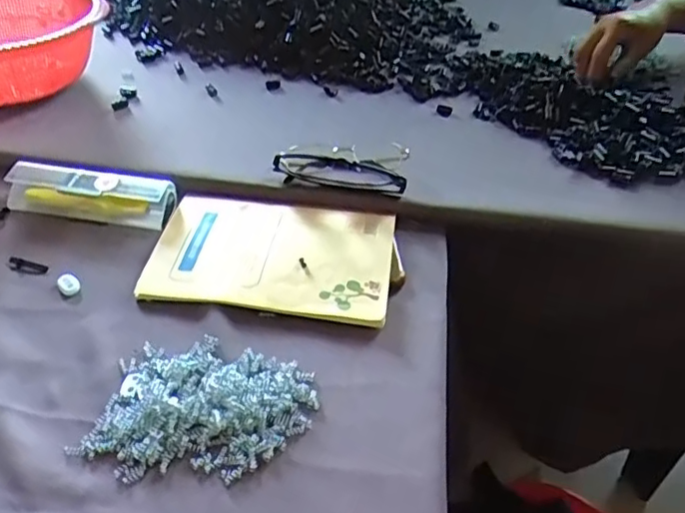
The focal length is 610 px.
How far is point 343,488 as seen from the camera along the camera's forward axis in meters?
0.386

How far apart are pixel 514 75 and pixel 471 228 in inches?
11.08

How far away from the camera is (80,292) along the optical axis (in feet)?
1.678

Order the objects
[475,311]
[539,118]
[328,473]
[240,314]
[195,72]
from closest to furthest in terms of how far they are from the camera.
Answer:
[328,473]
[240,314]
[475,311]
[539,118]
[195,72]

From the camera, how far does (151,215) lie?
582 mm

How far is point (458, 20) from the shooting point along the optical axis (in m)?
0.957

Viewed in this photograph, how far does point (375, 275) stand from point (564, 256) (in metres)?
0.186

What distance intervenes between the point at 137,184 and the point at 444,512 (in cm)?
39.8

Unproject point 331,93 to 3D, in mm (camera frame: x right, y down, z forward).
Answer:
(-15, -209, 775)

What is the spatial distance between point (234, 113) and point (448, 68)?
0.296 meters

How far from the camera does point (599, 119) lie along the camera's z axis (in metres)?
0.706

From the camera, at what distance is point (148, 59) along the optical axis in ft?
2.670

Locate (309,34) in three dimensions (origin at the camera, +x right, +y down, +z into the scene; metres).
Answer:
(-0.045, -0.301, 0.819)

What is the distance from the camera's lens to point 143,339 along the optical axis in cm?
47.2

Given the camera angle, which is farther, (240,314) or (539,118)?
(539,118)

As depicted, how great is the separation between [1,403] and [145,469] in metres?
0.122

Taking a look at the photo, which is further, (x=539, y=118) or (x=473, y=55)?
(x=473, y=55)

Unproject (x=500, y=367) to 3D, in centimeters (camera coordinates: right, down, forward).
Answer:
(18.1, 12.8, 69.3)

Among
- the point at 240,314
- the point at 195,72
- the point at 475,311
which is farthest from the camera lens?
the point at 195,72

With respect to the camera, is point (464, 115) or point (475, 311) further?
point (464, 115)

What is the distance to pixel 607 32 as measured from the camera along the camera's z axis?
0.768 metres

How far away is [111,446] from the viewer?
0.399m

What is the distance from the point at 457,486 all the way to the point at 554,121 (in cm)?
53.1
